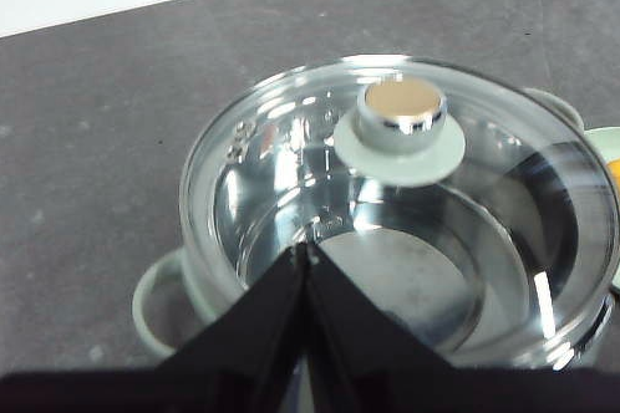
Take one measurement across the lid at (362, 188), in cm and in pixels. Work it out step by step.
Physical size ≈ 23.8 cm
Opposite edges: (197, 142), (616, 260)
Size in pixels = √((616 − 197)² + (260 − 142)²) = 435 px
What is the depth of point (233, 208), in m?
0.35
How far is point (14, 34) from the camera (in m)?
0.74
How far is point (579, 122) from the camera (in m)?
0.39
